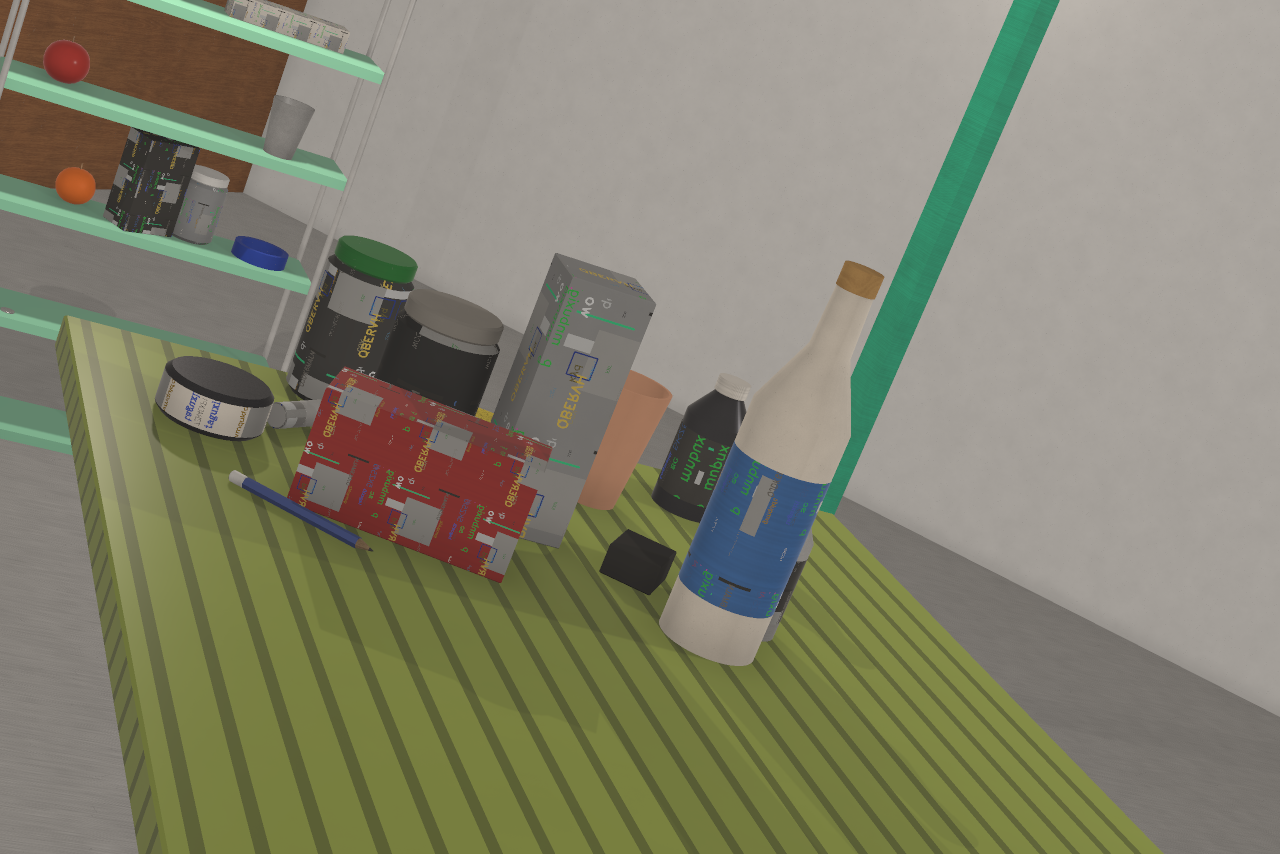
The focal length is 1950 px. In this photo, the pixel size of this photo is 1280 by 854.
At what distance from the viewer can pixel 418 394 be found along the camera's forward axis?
1.468 metres

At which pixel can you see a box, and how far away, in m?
(419, 473), 1.380 m

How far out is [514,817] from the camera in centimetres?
107.8

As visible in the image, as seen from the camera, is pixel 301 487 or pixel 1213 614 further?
pixel 1213 614

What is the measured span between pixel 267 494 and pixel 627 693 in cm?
29.5

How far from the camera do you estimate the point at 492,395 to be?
4590 millimetres

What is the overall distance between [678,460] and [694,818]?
58.2 cm

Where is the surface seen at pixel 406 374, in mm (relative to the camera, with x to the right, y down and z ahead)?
(-176, -40, 1468)

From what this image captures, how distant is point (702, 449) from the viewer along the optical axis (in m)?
1.694

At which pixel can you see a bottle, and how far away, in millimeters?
(701, 449), 1694 millimeters

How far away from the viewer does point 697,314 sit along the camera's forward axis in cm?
505.3

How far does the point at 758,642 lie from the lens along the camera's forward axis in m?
1.432

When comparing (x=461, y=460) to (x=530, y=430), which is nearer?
(x=461, y=460)

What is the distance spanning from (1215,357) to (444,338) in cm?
342.8

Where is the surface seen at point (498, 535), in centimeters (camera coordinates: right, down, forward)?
(-10.1, 7.7, 138.9)

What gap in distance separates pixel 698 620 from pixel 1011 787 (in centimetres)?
25.5

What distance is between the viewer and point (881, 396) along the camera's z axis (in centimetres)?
347.0

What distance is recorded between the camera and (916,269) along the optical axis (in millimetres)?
3420

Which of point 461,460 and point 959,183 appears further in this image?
point 959,183
